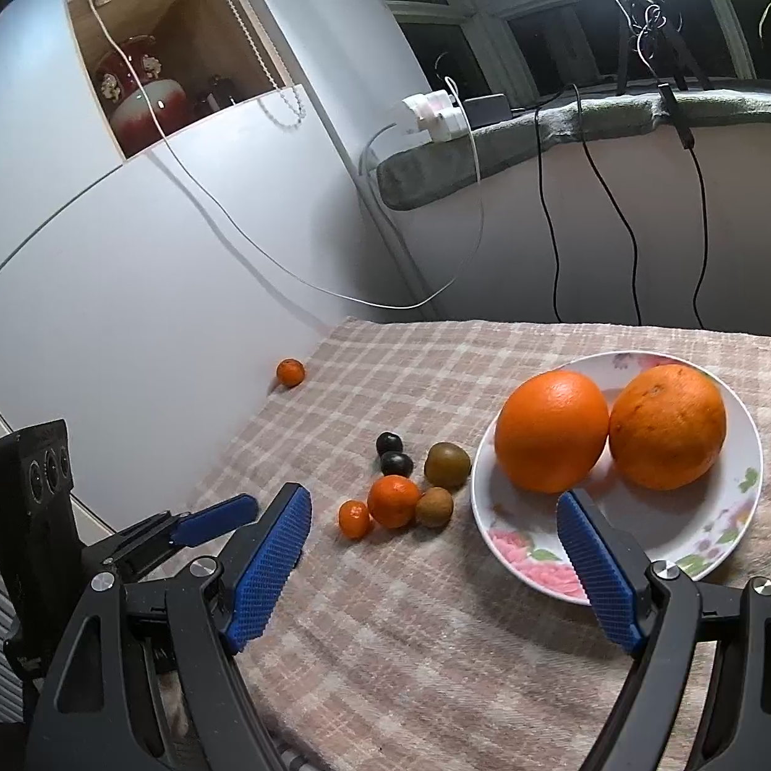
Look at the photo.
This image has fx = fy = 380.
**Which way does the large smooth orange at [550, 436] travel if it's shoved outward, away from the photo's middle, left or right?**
Right

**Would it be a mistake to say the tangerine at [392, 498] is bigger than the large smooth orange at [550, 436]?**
Yes

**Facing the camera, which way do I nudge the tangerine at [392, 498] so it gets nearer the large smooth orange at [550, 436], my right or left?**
Left

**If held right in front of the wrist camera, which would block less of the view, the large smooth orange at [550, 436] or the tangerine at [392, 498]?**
The tangerine

